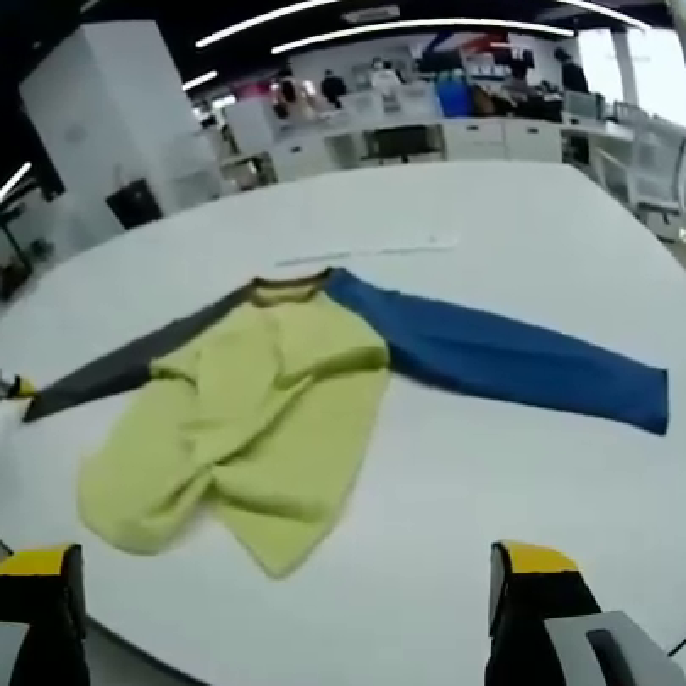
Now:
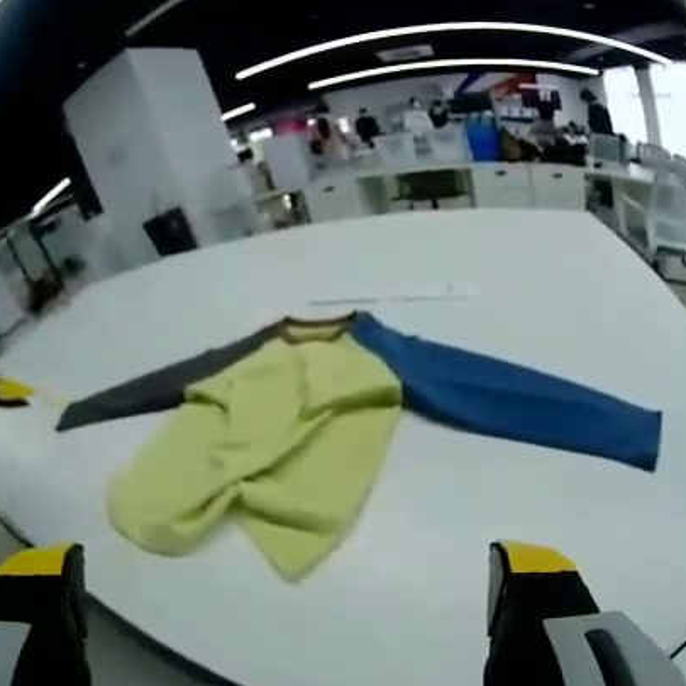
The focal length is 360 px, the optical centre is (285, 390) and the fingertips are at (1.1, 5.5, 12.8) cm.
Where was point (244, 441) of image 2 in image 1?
[216, 418]
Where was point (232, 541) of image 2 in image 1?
[209, 534]
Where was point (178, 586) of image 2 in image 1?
[156, 587]
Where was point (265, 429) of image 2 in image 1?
[237, 403]
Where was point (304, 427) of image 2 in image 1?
[280, 398]
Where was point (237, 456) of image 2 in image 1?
[209, 437]
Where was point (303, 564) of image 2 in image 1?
[289, 556]
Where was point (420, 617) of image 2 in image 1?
[421, 609]
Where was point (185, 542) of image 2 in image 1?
[159, 538]
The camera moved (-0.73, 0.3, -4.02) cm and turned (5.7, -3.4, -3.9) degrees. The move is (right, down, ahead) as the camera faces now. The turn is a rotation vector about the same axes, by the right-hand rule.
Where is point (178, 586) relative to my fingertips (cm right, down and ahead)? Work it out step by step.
Match in image 1: (156, 587)
Lens distortion: large, but it mostly cancels out here
Corrected for the turn = (156, 587) rotated by (-5.7, 3.4, 3.9) degrees = (158, 622)
Parallax in y = 622 − 586 = 36 px
Pixels from centre = 622 − 390 = 232 px
Depth = (focal length × move down − pixels from centre × move ahead) ÷ parallax = (360 × 0.3 − 232 × (-4.02)) ÷ 36 = (108 − (-932.64)) ÷ 36 = 1040.64 ÷ 36 = 28.9 cm
Right of the camera ≈ -9.9 cm
Down from the camera ≈ 18.3 cm
From the fingertips = (right, down, depth) − fingertips = (-9.9, 18.3, 28.9) − (1.1, 5.5, 12.8) = (-11.0, 12.8, 16.1) cm
Between the fingers? no
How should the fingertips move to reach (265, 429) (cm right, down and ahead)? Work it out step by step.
Match in image 1: (237, 403)
Lens distortion: small
Corrected for the turn = (237, 403) rotated by (-5.7, 3.4, 3.9) degrees = (256, 436)
Parallax in x = 256 − 265 = -9 px, too small to triangulate
Estimated depth ≈ 38.8 cm
Right of the camera = (x − centre x) × depth ÷ focal length = (265 − 285) × 38.8 ÷ 360 = -2.2 cm
Down from the camera = (y − centre y) × depth ÷ focal length = (429 − 390) × 38.8 ÷ 360 = 4.2 cm
From the fingertips = (right, down, depth) − fingertips = (-2.2, 4.2, 38.8) − (1.1, 5.5, 12.8) = (-3.3, -1.3, 26.0) cm
Between the fingers? no
